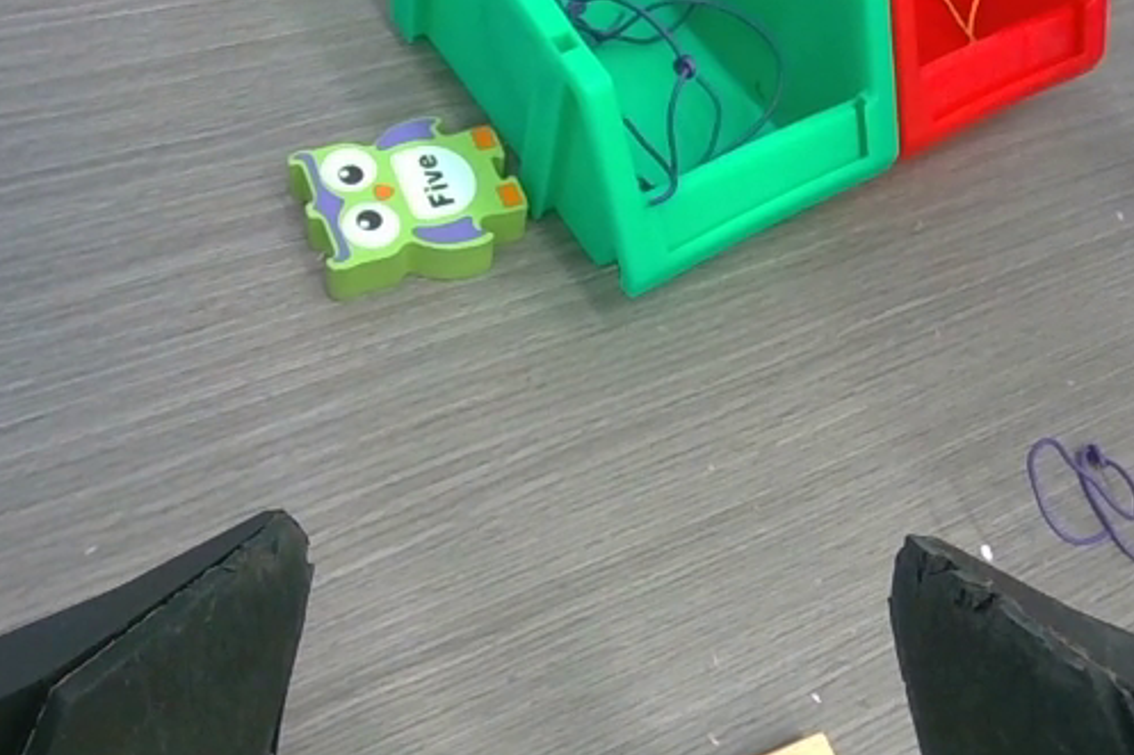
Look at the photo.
Side to side, the width of the green owl tile @ (x=414, y=204) is about 6.9 cm.
The 3D distance between the red bin @ (x=964, y=74) and the green owl tile @ (x=414, y=204) comes to 20.5 cm.
The estimated depth of the red bin @ (x=964, y=74) from the camera is 36.0 cm.
In camera coordinates, the green owl tile @ (x=414, y=204) has a depth of 32.0 cm.
